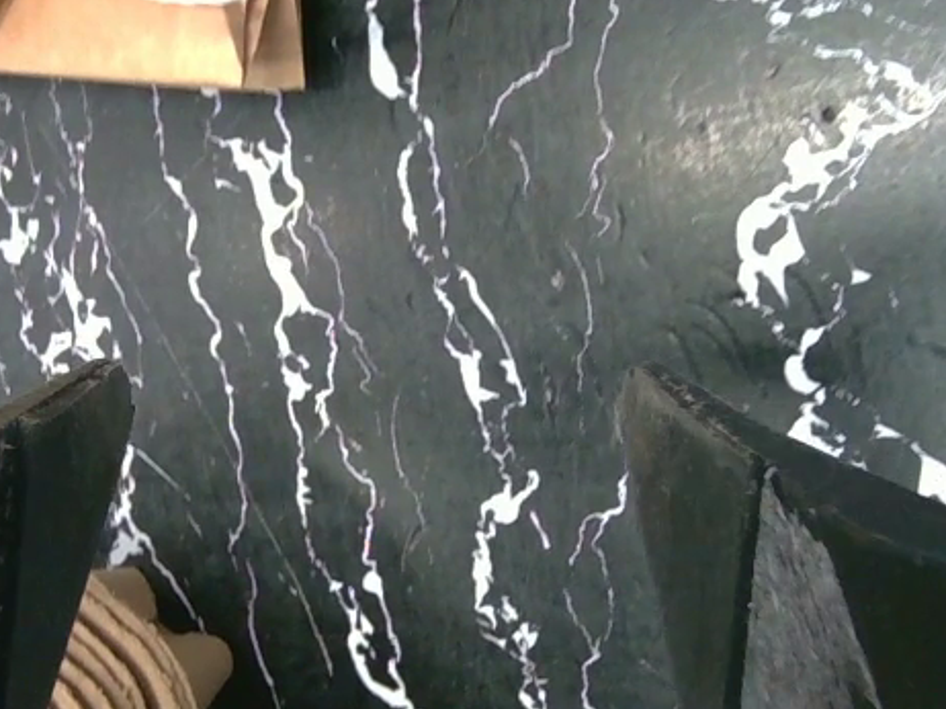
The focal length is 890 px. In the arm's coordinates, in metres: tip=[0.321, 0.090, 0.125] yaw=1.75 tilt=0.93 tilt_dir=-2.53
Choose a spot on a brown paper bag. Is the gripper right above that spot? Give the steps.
Brown paper bag: pixel (66, 25)
Going straight down, the gripper lands at: (588, 315)
Offset right in the image ≈ -0.151 m
Offset up in the image ≈ 0.088 m
Image right, in the arm's axes = (cos(yaw), sin(yaw)) = (cos(1.75), sin(1.75)) = (-0.178, 0.984)
Image up, in the arm's axes = (-sin(yaw), cos(yaw)) = (-0.984, -0.178)
Move = offset right · image right + offset up · image up = -0.151 · (-0.178, 0.984) + 0.088 · (-0.984, -0.178) = (-0.060, -0.164) m
Target = tip + move = (0.321, 0.090) + (-0.060, -0.164) = (0.261, -0.074) m
Distance to move = √((-0.060)² + (-0.164)²) = 0.175 m
Lined up (within 0.02 m)? 0.175 ≥ 0.02, so no
